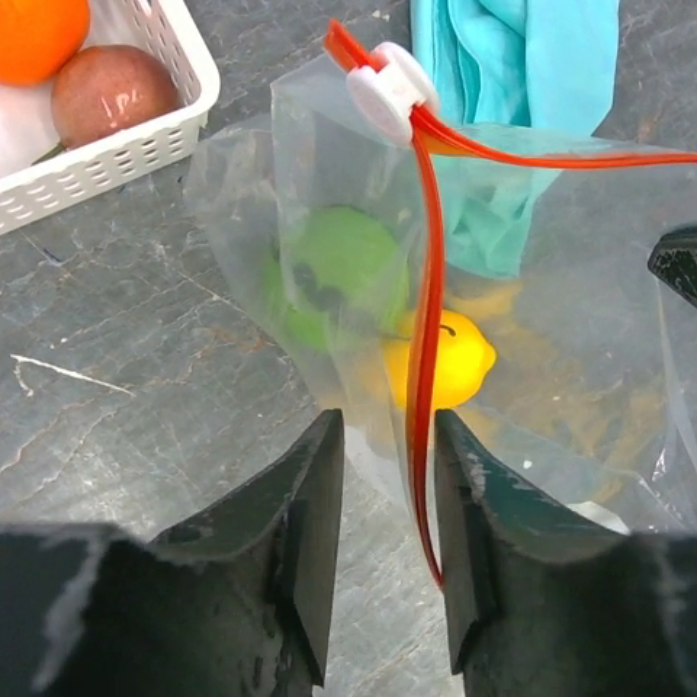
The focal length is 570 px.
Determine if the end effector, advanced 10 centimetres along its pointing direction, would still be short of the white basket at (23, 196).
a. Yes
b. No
a
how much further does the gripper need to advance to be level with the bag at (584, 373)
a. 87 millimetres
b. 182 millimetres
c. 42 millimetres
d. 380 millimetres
b
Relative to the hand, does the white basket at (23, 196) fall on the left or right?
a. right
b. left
b
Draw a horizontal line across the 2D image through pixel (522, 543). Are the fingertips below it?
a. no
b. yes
a
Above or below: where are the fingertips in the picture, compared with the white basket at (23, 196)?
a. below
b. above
a
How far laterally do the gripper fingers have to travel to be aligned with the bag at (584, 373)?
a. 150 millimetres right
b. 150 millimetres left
a
